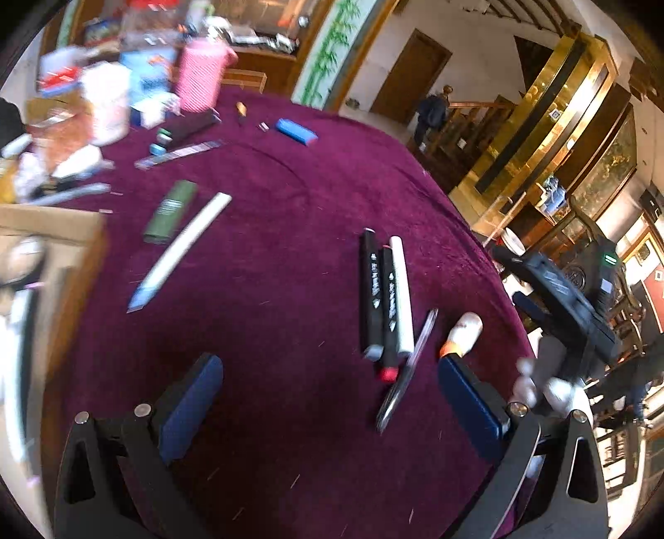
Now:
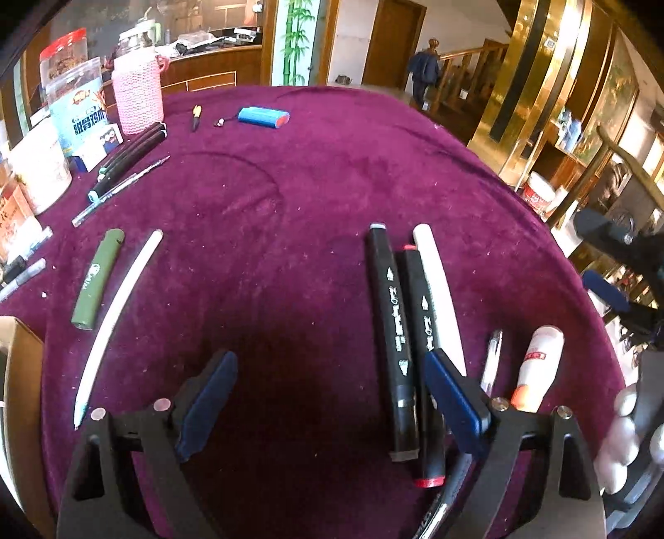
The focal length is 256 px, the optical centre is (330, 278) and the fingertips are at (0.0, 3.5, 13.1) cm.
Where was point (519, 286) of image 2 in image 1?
[457, 291]
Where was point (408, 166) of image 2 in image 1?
[394, 199]
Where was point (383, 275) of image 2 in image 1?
[369, 257]
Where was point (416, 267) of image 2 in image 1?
[388, 259]
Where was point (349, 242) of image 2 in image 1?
[350, 236]
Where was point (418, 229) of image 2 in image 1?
[393, 238]
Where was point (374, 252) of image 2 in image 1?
[365, 244]
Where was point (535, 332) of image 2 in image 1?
[462, 315]
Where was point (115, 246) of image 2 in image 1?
[193, 193]
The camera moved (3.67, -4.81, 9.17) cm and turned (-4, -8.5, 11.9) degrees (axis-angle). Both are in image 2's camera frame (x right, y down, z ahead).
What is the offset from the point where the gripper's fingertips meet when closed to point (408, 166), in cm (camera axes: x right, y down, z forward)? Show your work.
Same point in image 1: (394, 199)
Lens distortion: too large to triangulate
Depth by eye ≈ 26.7 cm
Right of the camera ≈ 9.0 cm
Down from the camera ≈ -13.1 cm
From the fingertips = (right, down, depth) − fingertips = (9.0, -13.1, 26.7) − (0.0, 3.5, 13.1) = (9.0, -16.6, 13.6) cm
Would the fingertips close on that exact spot? no
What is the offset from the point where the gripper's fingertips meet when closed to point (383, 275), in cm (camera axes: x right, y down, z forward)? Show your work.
Same point in image 1: (369, 257)
Lens distortion: small
With the camera's turn undone = (369, 257) rotated by (4, 8.5, -11.9) degrees = (402, 226)
Shift in y = 226 − 275 = -49 px
Pixels from centre = 226 − 278 = -52 px
Depth = (focal length × move down − pixels from centre × move ahead) ÷ shift = (256 × (-4.81) − (-52) × 9.17) ÷ (-49) = (-1231.36 − (-476.84)) ÷ (-49) = -754.52 ÷ (-49) = 15.4 cm
Right of the camera = (x − centre x) × depth ÷ focal length = (383 − 330) × 15.4 ÷ 256 = 3.2 cm
Down from the camera = (y − centre y) × depth ÷ focal length = (275 − 278) × 15.4 ÷ 256 = -0.2 cm
From the fingertips = (right, down, depth) − fingertips = (3.2, -0.2, 15.4) − (0.0, 3.5, 13.1) = (3.2, -3.7, 2.3) cm
Would the fingertips close on that exact spot? no
